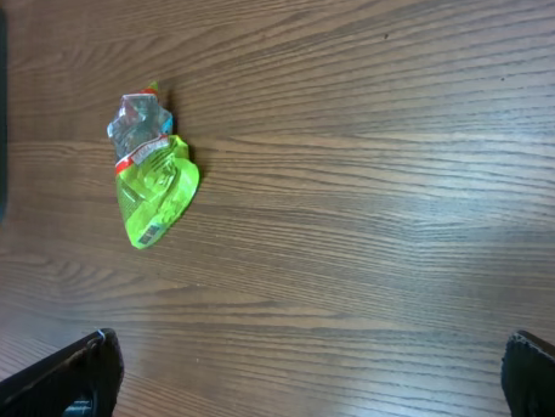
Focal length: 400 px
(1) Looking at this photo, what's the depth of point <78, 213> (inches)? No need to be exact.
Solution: 21 inches
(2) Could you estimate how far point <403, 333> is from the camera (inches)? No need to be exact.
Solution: 13 inches
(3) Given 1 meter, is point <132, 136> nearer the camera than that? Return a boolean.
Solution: True
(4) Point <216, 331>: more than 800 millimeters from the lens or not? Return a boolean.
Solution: False
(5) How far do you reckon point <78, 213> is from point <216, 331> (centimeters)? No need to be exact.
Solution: 26 centimeters
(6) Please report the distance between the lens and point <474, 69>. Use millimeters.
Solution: 303 millimeters
